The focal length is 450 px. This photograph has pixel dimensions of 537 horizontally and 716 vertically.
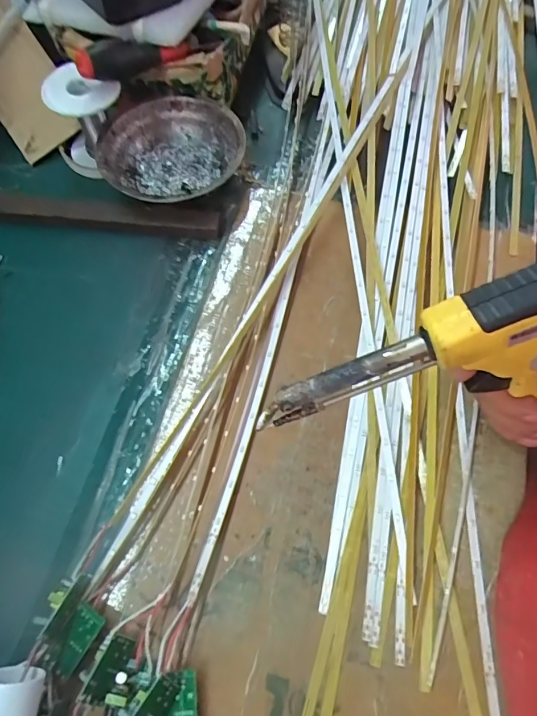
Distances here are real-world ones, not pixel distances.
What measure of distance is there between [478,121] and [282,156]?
18.4cm

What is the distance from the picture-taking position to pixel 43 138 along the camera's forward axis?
440mm

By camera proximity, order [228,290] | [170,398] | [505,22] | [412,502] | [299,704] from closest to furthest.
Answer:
[299,704]
[412,502]
[170,398]
[228,290]
[505,22]

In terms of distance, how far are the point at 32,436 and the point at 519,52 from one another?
594mm

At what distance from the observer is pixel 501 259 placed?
383 mm

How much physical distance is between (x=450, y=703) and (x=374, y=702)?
45 millimetres

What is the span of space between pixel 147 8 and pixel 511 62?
1.152 feet

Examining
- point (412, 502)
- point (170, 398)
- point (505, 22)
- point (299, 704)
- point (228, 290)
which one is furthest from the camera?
point (505, 22)

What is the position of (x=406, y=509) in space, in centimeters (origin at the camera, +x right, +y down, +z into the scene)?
(9.4, 10.3, 30.4)

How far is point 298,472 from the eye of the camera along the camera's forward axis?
31.8 centimetres

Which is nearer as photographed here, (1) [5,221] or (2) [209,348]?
(2) [209,348]

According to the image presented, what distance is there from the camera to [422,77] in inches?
16.99

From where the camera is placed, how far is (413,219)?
0.385 m

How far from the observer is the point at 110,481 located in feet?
1.054

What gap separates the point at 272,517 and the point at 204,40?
0.434m

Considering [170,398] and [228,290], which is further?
[228,290]

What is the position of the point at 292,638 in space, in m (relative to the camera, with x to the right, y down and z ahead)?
(0.015, 0.173, 0.276)

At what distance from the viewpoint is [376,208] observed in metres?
0.392

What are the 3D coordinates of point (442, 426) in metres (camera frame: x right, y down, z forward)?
(0.126, 0.049, 0.324)

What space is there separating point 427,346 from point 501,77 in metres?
0.364

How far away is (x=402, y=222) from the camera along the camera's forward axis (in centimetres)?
38.4

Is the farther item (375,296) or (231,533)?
(375,296)

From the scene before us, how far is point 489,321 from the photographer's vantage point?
21.3 cm
